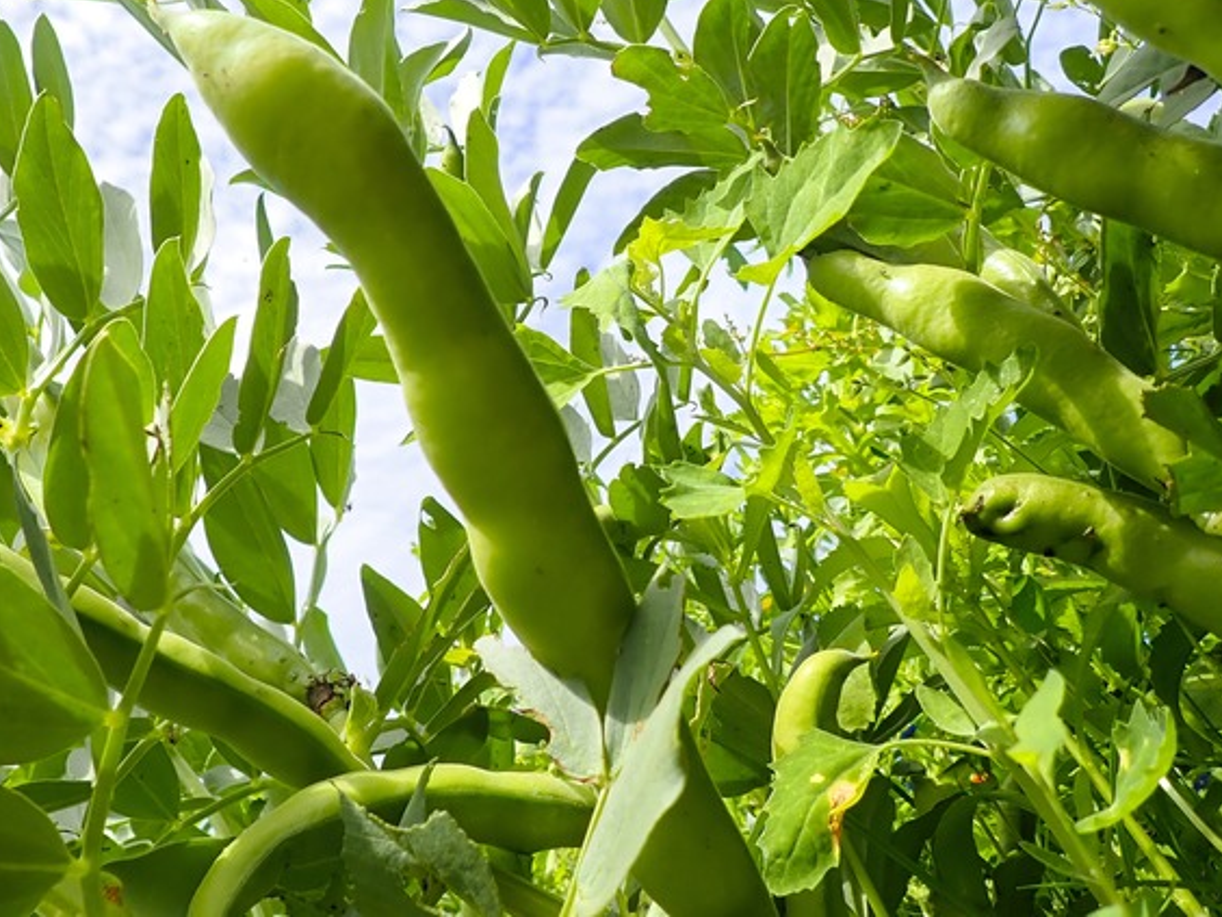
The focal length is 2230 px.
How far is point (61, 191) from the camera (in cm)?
49.8
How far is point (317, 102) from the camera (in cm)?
43.4
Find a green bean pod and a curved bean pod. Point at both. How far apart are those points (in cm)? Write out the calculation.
Green bean pod: pixel (430, 330), depth: about 43.3 cm
Curved bean pod: pixel (1002, 334), depth: about 50.9 cm
Difference across the image: about 12.9 cm
Depth difference = 50.9 - 43.3 = 7.6 cm
Total distance = sqrt(difference across the image^2 + depth difference^2) = sqrt(12.9^2 + 7.6^2) = 15.0 cm
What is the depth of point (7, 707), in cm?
41.2
